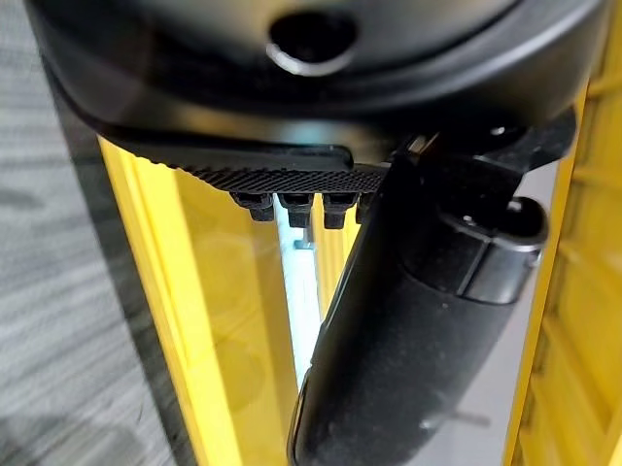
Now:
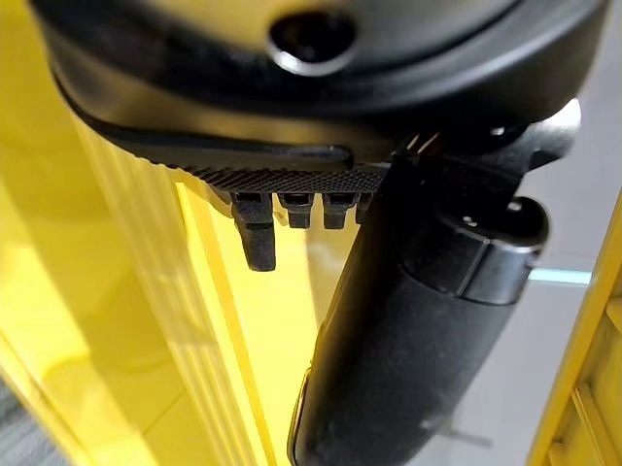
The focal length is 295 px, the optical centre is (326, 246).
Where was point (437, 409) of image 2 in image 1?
on the gripper
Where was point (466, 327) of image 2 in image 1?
on the gripper
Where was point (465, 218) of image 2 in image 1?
on the gripper
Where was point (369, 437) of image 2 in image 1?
on the gripper
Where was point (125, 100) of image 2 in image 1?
on the gripper
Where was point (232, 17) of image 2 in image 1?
on the gripper
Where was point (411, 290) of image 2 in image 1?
on the gripper
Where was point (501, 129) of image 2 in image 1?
on the gripper
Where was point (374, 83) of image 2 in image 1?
on the gripper
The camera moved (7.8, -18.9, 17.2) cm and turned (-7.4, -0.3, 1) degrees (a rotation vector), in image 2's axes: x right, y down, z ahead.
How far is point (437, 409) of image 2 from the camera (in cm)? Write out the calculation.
Same point in image 1: it moves with the camera, so can't triangulate
Depth ≈ 7.3 cm
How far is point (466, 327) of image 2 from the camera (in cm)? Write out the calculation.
Same point in image 1: it moves with the camera, so can't triangulate
Depth ≈ 6.4 cm
